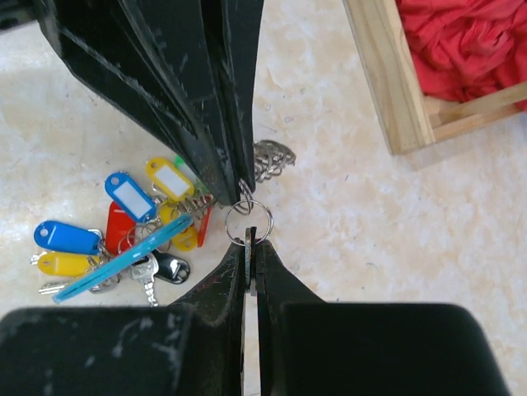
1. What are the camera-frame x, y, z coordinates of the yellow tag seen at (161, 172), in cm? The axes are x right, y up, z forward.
(-8.7, 2.4, 27.6)
